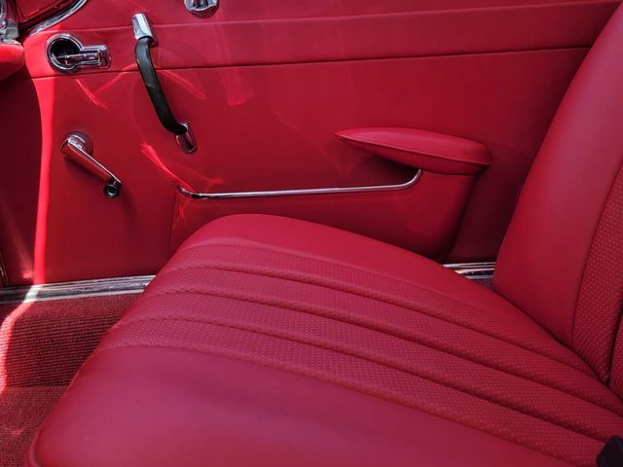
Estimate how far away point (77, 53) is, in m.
0.741
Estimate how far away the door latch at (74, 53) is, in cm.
75.3
